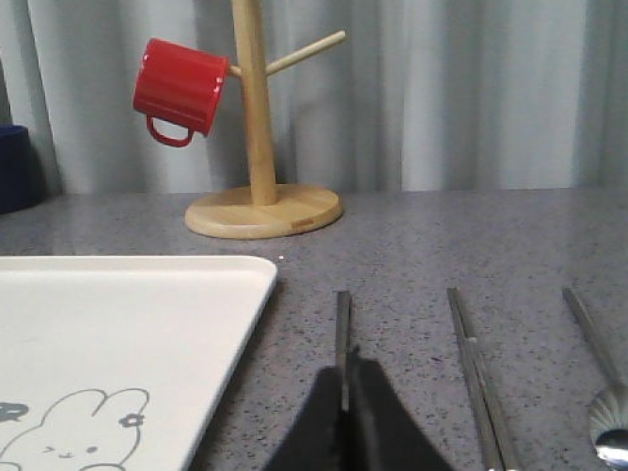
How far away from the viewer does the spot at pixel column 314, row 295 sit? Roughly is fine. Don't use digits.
forty-three centimetres

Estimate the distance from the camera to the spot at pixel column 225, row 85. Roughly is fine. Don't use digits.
sixty-seven centimetres

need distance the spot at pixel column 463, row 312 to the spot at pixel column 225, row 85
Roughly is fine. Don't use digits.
forty centimetres

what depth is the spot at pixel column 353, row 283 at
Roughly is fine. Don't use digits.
forty-five centimetres

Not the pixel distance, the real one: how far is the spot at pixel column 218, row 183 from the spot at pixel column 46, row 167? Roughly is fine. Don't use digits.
twenty centimetres

